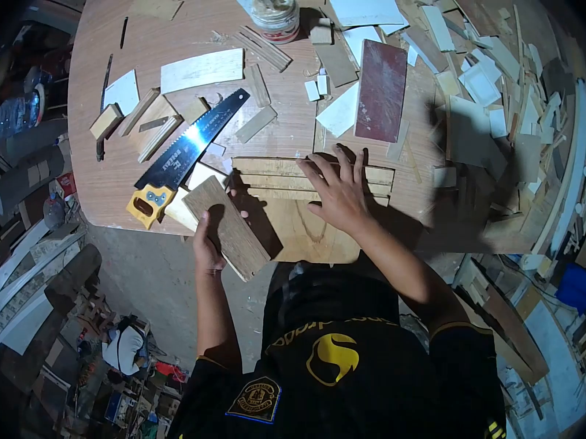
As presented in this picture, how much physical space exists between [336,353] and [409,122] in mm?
465

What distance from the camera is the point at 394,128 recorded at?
0.403m

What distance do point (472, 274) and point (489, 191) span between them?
4.823 feet

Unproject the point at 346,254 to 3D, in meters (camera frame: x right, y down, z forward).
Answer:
(0.139, 0.091, 0.568)

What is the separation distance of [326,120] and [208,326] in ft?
1.538

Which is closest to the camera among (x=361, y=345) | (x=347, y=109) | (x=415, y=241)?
(x=347, y=109)

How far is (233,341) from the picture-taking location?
39.8 centimetres

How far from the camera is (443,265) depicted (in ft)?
4.945

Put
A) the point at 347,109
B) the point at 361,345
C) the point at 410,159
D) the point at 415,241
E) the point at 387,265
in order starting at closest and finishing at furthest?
the point at 387,265
the point at 347,109
the point at 410,159
the point at 415,241
the point at 361,345

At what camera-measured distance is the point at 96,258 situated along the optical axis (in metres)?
1.678

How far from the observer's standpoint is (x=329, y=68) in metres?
0.367

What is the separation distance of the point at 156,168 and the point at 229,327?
39.8 cm

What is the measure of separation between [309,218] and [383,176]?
193mm

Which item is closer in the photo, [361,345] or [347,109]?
[347,109]

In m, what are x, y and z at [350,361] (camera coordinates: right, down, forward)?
(0.071, 0.176, 0.232)

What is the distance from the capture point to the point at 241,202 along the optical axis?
50.8 cm

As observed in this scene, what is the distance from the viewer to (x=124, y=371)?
4.774 ft

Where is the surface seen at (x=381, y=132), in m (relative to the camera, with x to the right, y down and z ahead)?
(0.177, -0.177, 0.407)

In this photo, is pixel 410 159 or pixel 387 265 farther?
pixel 410 159

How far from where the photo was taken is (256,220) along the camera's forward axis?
526 millimetres

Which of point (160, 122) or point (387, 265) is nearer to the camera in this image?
point (387, 265)

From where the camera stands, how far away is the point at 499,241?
0.548 metres

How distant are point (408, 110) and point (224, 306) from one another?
22.32 inches
